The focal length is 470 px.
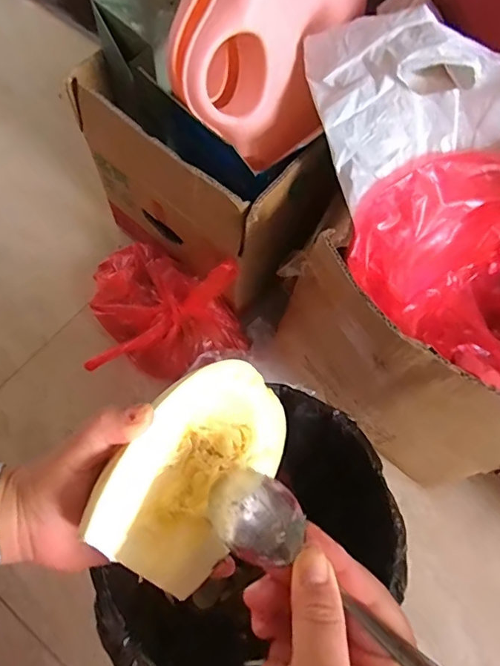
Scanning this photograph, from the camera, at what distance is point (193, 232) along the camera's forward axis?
25.04 inches

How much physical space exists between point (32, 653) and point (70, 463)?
0.479 metres

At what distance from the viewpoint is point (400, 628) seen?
0.219 m

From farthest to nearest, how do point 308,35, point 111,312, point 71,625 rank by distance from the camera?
point 111,312
point 71,625
point 308,35

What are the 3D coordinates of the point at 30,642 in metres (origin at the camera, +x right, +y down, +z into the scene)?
(-0.274, 0.385, 0.569)

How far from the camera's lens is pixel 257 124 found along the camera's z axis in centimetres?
50.5

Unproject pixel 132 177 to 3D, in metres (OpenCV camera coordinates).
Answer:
(-0.162, -0.213, 0.643)

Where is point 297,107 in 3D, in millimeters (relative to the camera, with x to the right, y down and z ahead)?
(51, -246, 524)

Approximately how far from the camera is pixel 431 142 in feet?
1.543

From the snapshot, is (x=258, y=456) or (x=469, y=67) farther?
(x=469, y=67)

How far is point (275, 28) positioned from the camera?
45.9 cm

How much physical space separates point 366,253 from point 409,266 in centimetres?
5.1

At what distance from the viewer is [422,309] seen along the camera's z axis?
466 millimetres

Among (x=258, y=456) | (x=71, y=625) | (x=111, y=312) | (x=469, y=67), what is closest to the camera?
(x=258, y=456)

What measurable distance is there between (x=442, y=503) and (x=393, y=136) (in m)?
0.504

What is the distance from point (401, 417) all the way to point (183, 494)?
319mm

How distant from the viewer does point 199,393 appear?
0.284 meters

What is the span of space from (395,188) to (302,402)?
0.735ft

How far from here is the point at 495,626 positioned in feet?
2.039

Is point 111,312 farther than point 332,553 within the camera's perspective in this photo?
Yes

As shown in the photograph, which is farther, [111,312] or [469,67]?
[111,312]

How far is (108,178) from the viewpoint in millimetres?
663

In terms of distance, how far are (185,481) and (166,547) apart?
0.128 ft
